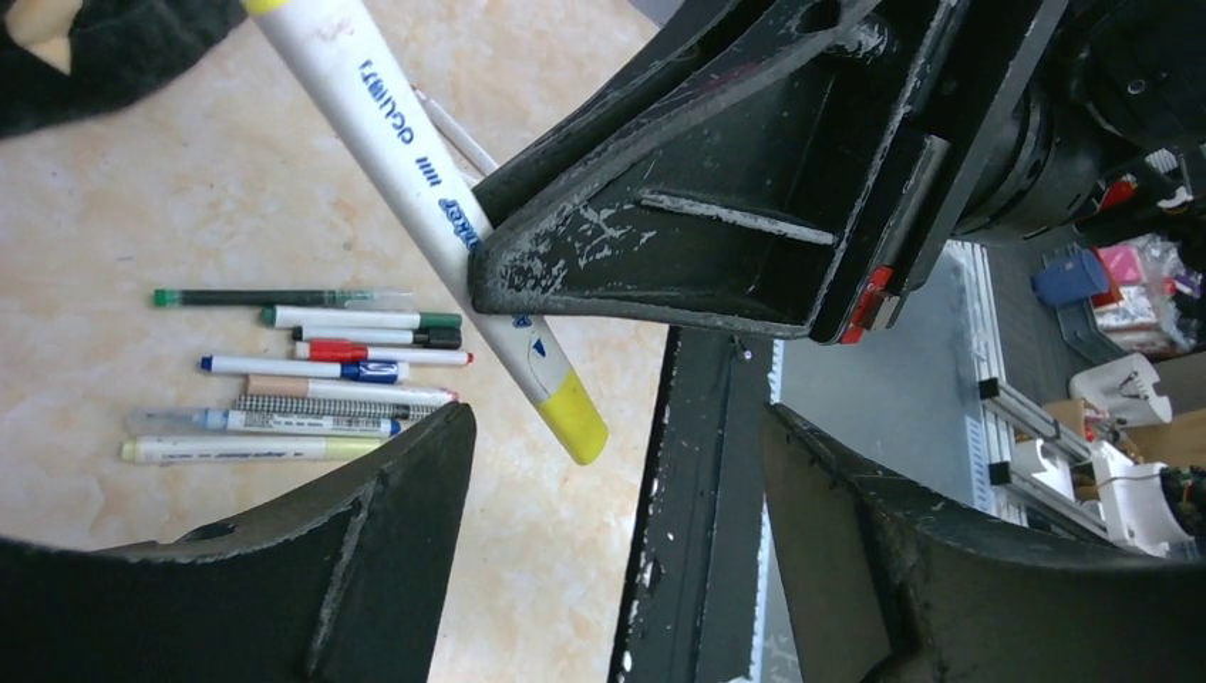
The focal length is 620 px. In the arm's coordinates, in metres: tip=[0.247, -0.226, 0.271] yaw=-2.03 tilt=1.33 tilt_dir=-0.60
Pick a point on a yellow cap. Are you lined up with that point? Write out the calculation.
Yellow cap: at (573, 414)
Going straight down, the gripper lands at: (599, 427)
Gap right in the picture ≈ -0.010 m
Gap up in the picture ≈ 0.000 m
Picture right, in the arm's axes = (cos(yaw), sin(yaw)) = (cos(-2.03), sin(-2.03)) = (-0.443, -0.896)
Picture up, in the arm's axes = (-sin(yaw), cos(yaw)) = (0.896, -0.443)
Move = gap right × picture right + gap up × picture up = -0.010 × (-0.443, -0.896) + 0.000 × (0.896, -0.443) = (0.004, 0.009) m
New position = tip + move = (0.247, -0.226) + (0.004, 0.009) = (0.251, -0.217) m
Distance to move = √(0.004² + 0.009²) = 0.010 m
Lined up (within 0.02 m)? 0.010 < 0.02, so yes
